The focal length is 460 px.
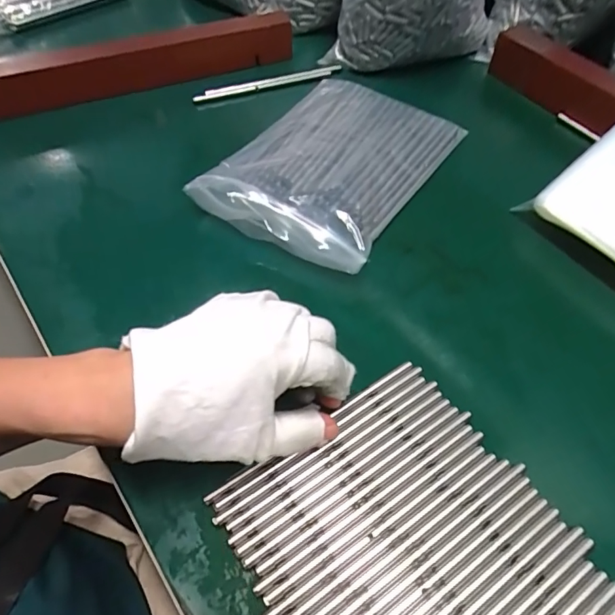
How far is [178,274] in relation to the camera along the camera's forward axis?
342 millimetres

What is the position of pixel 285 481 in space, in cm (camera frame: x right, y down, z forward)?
(-1.1, 8.9, 23.3)

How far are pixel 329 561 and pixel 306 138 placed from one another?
0.292 metres

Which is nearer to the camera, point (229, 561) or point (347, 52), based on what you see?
point (229, 561)

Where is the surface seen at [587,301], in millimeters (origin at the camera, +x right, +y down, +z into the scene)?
(189, -4, 308)

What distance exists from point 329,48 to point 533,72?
194 mm

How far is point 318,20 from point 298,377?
1.415 ft

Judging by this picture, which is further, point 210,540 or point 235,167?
point 235,167

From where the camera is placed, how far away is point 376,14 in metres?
0.398

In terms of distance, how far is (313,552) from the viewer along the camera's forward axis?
8.47 inches

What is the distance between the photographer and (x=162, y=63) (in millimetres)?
434

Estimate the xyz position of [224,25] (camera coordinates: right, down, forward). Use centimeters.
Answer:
(-7.8, -26.6, 43.0)

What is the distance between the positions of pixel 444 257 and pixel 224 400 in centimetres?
20.0

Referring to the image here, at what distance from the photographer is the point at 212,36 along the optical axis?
42.7 centimetres

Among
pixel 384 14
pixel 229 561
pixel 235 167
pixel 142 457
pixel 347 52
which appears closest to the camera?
pixel 142 457

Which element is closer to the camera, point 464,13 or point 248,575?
point 248,575

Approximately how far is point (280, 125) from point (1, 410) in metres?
0.288

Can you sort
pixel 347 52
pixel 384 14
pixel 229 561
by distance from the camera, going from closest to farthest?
pixel 229 561 < pixel 384 14 < pixel 347 52

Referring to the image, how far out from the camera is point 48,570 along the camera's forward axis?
306mm

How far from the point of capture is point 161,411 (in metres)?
0.192

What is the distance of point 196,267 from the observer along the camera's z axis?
1.124ft

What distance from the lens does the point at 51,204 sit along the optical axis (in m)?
0.353

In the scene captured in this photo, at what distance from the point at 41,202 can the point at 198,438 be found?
0.261 m
